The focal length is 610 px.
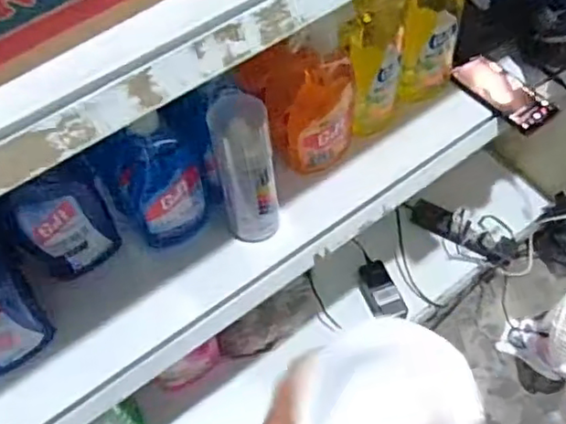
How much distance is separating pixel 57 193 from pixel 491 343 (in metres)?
1.012

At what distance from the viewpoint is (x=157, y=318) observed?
79.1 centimetres

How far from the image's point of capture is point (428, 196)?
139.2 cm

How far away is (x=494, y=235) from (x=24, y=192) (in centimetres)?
94.5

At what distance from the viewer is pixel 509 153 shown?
1.378 meters

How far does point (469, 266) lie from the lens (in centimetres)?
129.8

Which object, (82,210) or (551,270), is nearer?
(82,210)

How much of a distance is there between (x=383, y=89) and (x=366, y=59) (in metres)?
0.046

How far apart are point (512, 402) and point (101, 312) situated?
892mm

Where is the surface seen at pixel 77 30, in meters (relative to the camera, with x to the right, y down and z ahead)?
(-0.131, -0.116, 0.390)

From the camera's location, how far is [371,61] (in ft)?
2.532

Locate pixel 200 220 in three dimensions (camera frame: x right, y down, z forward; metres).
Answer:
(-0.105, 0.011, 0.780)

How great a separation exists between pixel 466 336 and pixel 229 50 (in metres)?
1.077

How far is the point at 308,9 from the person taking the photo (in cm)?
44.4

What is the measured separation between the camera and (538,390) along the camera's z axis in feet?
4.108

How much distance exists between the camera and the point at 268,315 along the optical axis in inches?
47.26

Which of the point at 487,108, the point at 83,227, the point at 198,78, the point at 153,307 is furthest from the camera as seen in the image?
the point at 487,108

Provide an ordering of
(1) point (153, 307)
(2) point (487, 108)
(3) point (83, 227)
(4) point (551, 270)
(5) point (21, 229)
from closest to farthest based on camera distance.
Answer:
1. (5) point (21, 229)
2. (3) point (83, 227)
3. (1) point (153, 307)
4. (2) point (487, 108)
5. (4) point (551, 270)

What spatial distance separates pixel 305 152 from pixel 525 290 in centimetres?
80.5

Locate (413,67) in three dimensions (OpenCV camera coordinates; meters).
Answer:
(0.181, -0.201, 0.840)

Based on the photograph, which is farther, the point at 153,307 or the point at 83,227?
the point at 153,307

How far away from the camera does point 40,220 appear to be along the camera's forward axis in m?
0.650

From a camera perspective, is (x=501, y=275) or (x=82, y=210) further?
(x=501, y=275)
